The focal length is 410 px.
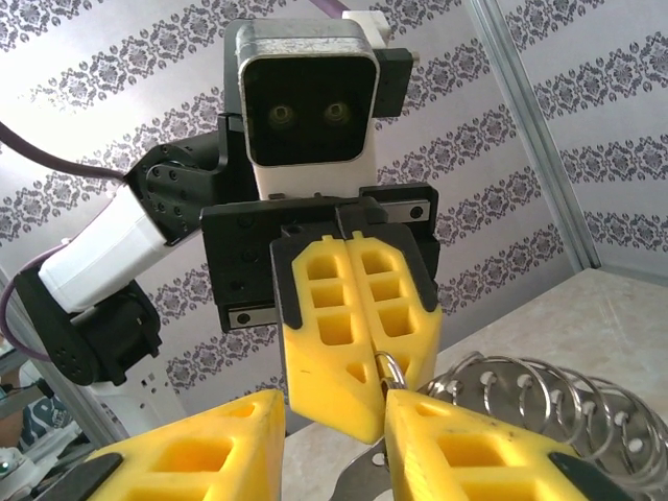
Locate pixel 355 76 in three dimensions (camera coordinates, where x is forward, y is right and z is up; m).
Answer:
(0.129, 0.007, 0.056)

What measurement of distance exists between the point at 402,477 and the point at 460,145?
81.5 cm

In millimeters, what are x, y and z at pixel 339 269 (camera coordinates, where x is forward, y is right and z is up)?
(138, 2, -5)

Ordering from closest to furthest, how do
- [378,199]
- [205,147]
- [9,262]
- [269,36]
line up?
[269,36]
[378,199]
[205,147]
[9,262]

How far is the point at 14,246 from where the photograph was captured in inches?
29.07

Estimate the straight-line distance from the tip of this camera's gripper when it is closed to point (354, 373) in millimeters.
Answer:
25

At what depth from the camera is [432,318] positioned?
0.421ft

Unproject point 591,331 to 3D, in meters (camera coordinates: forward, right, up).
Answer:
(0.647, 0.409, -0.122)

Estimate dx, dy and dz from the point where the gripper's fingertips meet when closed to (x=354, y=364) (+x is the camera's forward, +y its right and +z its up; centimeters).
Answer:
(2.4, 0.5, 0.4)

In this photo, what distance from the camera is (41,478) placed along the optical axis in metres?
1.189

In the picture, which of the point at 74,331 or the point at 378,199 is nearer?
the point at 378,199

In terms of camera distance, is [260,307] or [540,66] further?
[540,66]

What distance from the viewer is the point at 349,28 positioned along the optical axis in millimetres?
132

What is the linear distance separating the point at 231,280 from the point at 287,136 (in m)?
0.065

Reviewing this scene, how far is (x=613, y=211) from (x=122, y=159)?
0.899 m

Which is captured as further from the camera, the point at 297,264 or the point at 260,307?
the point at 260,307

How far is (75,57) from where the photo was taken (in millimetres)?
701

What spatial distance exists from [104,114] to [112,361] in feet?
1.677

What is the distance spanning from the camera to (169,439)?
6.9cm

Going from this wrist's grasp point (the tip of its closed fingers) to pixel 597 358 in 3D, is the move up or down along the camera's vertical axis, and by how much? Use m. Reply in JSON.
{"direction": "down", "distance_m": 0.115}

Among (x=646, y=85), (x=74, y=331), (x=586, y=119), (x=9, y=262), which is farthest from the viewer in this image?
(x=9, y=262)

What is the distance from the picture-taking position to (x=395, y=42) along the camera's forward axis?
0.766 m

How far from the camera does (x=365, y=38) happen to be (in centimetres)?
12.9

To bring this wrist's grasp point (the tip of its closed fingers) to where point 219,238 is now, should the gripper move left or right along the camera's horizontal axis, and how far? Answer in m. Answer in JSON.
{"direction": "left", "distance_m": 0.045}

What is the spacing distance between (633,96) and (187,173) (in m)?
0.656

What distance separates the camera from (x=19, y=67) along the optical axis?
692mm

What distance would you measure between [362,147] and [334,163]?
1.2 centimetres
